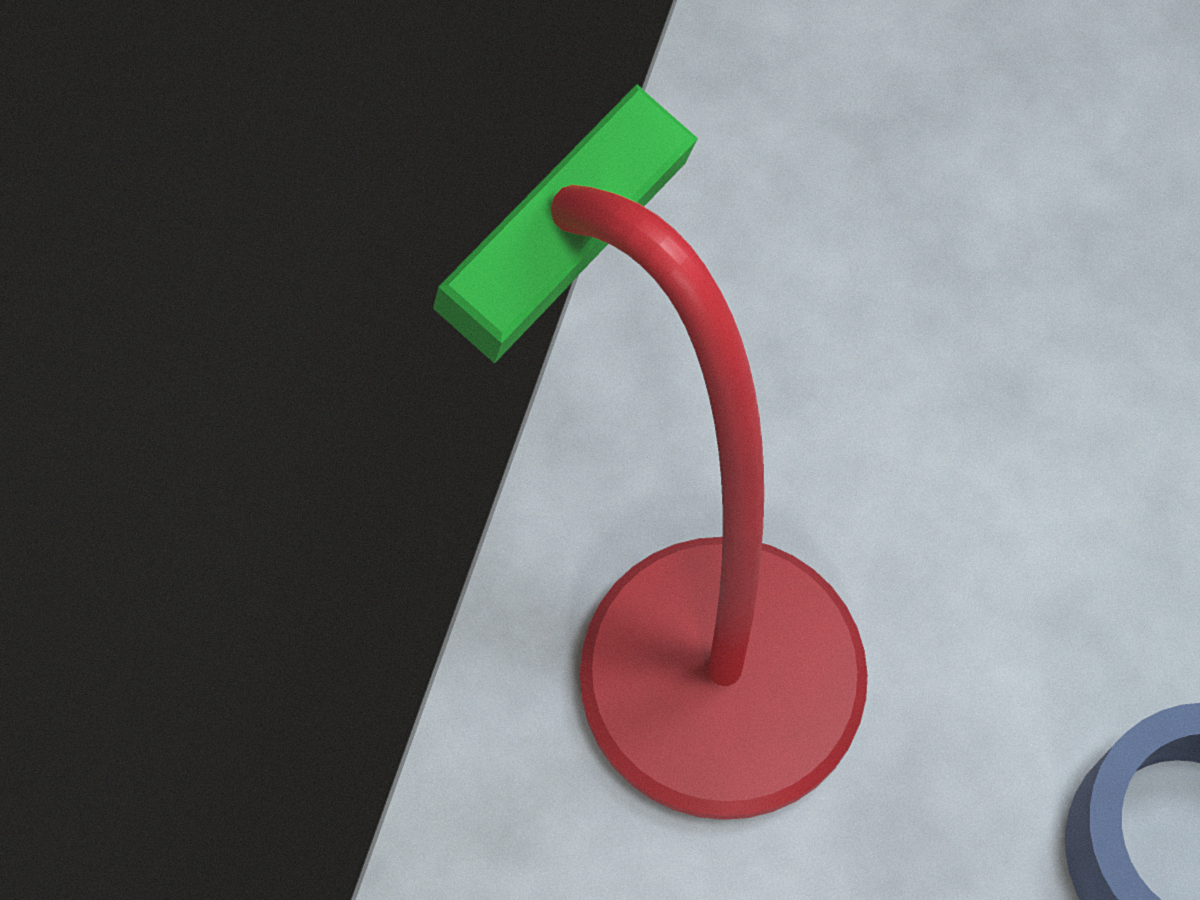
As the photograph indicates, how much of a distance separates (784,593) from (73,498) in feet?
3.54

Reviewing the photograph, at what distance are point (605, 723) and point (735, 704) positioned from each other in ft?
0.18

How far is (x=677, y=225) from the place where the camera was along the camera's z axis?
1045mm

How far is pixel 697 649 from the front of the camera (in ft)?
3.13

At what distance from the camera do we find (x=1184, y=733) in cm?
91.4

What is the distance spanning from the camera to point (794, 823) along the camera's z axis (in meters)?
0.95

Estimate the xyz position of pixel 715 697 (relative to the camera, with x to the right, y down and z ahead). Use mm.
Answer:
(48, 103, 947)

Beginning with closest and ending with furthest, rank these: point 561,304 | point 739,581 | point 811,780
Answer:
point 739,581 < point 811,780 < point 561,304

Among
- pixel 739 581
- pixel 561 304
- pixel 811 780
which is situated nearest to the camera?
pixel 739 581

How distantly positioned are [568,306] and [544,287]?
361mm

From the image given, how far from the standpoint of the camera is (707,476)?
1002 mm

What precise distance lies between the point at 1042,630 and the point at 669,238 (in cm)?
39.8

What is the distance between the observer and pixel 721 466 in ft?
2.42

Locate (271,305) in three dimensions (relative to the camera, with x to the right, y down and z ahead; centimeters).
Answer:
(-28.6, -12.6, 197.4)

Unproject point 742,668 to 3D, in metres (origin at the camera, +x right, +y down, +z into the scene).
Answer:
(0.059, 0.090, 0.939)

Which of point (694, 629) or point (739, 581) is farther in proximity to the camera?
point (694, 629)

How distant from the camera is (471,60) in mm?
2063

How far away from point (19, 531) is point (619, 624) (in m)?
1.06

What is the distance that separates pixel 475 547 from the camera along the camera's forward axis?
1.90 m

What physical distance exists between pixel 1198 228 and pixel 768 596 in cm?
27.6

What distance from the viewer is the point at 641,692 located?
948 millimetres

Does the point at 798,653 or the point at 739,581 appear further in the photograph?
the point at 798,653
